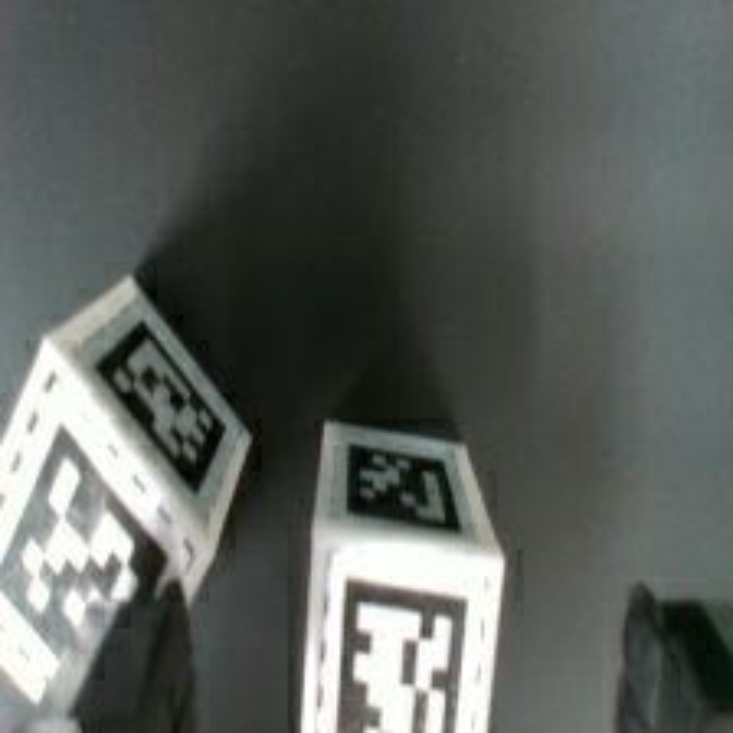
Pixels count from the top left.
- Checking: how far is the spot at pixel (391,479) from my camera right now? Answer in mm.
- about 100 millimeters
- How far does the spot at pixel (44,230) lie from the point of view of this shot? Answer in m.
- about 0.105 meters
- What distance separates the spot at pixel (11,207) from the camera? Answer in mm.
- about 104 millimeters
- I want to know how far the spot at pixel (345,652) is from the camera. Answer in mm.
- about 86 millimeters
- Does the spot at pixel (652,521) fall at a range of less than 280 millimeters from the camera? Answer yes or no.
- yes
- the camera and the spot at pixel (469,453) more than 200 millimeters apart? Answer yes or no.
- no
